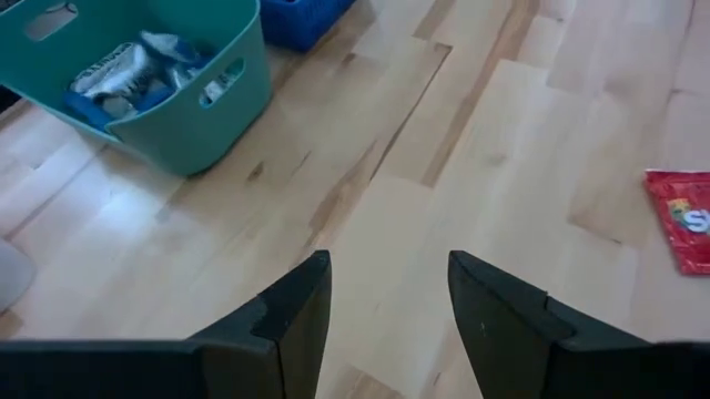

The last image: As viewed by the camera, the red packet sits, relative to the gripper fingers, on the right.
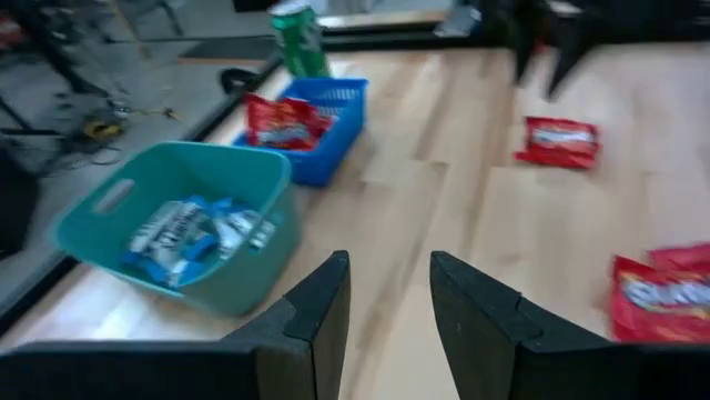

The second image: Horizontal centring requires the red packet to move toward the left.
